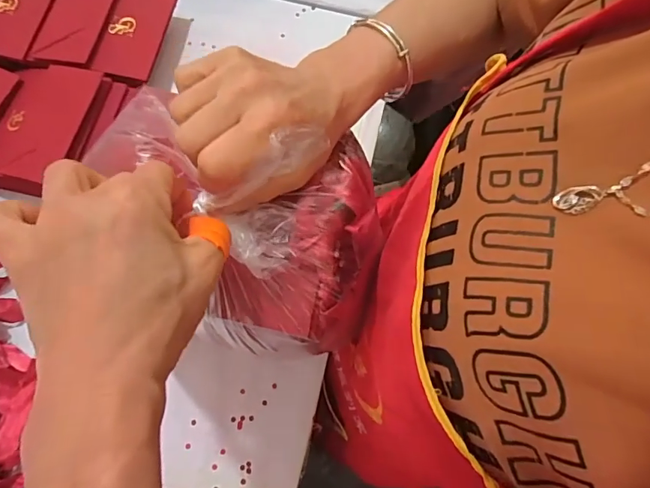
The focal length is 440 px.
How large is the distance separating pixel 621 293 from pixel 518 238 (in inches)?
1.57

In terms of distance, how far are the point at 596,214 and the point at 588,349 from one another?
0.05 m

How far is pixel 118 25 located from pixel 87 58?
0.198 ft

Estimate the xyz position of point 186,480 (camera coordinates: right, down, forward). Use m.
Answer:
(-0.136, 0.226, 0.438)

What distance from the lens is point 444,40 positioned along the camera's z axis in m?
0.29

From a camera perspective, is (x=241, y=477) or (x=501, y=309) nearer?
(x=501, y=309)

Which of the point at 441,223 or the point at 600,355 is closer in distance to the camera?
the point at 600,355

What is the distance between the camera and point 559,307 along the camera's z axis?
16.0 centimetres

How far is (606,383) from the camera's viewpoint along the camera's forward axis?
0.15 meters

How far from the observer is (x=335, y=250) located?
247 millimetres

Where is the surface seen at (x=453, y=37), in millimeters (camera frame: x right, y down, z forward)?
(88, -143, 300)

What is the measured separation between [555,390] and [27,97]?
0.57 m

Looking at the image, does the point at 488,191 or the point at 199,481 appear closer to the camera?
the point at 488,191

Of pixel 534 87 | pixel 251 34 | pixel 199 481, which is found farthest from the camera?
pixel 251 34

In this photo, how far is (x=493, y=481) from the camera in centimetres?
18.9

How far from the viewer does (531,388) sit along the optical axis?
0.536 ft

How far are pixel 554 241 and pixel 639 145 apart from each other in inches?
1.74

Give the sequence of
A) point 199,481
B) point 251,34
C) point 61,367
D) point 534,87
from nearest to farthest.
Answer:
point 61,367, point 534,87, point 199,481, point 251,34

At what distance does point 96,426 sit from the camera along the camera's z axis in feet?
0.47

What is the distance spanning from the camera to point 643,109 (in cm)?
16.5

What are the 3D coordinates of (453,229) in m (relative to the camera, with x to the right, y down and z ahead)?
(0.056, -0.007, 0.201)

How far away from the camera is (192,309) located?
17.8 centimetres

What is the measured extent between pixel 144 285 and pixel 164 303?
0.034ft
